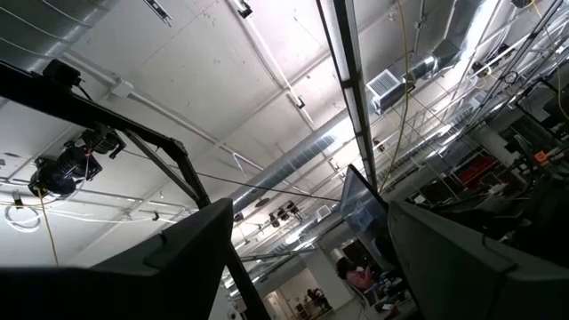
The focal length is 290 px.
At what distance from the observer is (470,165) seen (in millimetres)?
5367

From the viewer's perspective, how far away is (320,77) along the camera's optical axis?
3274 mm

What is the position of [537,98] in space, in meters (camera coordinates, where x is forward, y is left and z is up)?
(5.273, -4.619, 1.165)

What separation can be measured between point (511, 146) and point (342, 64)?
4.882 meters

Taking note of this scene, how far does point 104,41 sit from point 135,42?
18.3 centimetres

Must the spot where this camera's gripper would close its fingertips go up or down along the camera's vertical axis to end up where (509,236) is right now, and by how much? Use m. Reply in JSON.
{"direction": "down", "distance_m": 0.093}

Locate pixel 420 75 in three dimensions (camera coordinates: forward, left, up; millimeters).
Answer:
(3746, -1747, 1125)

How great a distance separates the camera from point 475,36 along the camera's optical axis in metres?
3.730

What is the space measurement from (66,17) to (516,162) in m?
6.293

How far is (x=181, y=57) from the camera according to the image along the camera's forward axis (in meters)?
2.206

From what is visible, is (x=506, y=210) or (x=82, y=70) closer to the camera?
(x=506, y=210)

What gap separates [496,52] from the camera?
4770 mm

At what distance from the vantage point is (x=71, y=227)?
2984 millimetres

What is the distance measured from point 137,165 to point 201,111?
0.831 meters

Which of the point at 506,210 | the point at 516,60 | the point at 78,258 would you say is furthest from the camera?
the point at 516,60

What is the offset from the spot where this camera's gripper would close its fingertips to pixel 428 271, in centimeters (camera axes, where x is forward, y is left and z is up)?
(-2.7, -3.0, -1.3)

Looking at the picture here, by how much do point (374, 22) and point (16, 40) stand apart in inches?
112.98

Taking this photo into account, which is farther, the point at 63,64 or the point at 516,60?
the point at 516,60

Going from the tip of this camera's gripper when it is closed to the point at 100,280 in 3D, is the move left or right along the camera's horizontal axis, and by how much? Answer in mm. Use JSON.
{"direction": "left", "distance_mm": 38}

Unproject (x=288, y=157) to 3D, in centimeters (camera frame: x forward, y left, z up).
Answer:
(389.1, -4.0, 5.3)

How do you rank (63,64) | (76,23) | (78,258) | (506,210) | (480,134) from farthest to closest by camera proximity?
1. (480,134)
2. (78,258)
3. (76,23)
4. (63,64)
5. (506,210)

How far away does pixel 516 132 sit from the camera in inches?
205.07

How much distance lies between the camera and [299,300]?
503.0 centimetres

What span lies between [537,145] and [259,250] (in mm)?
5198

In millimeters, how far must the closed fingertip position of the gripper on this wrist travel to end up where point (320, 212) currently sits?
5543

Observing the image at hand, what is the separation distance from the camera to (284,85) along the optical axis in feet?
10.125

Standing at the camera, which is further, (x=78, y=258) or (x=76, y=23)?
(x=78, y=258)
